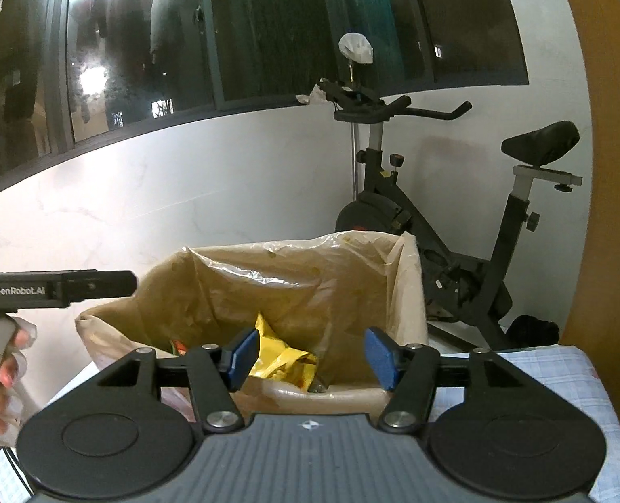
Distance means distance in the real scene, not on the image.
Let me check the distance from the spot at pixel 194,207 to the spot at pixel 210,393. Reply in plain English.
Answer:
About 1.16 meters apart.
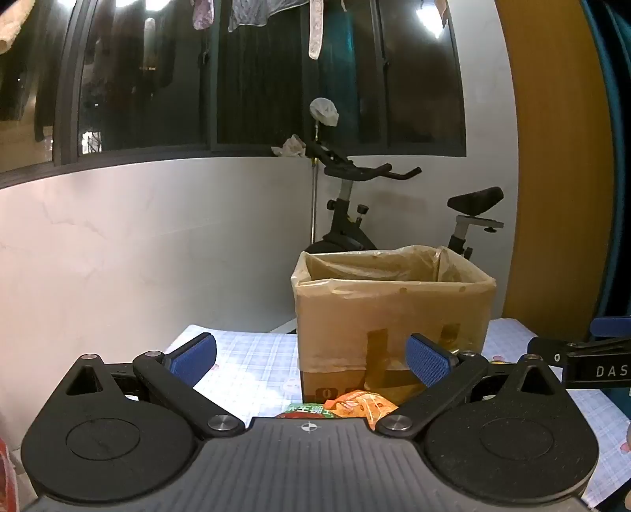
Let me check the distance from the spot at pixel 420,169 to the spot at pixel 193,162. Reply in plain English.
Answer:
About 1.03 meters apart.
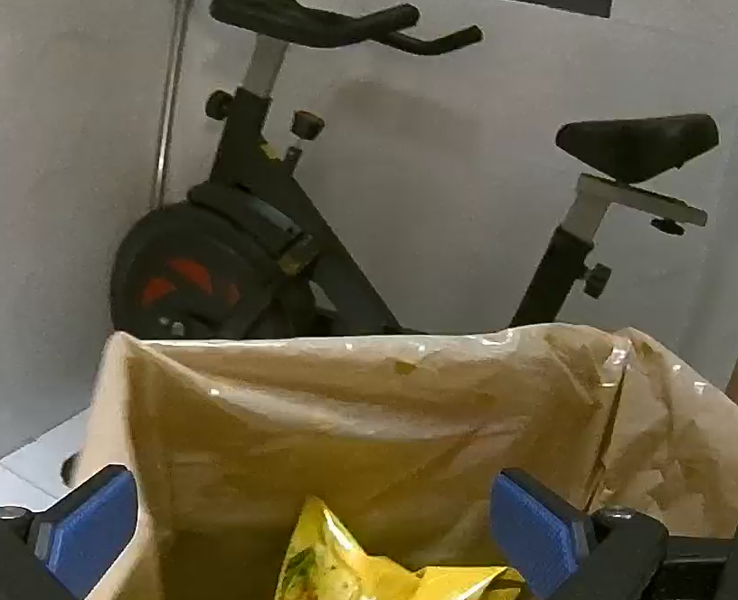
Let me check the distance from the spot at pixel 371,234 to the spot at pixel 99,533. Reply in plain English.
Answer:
About 1.28 meters apart.
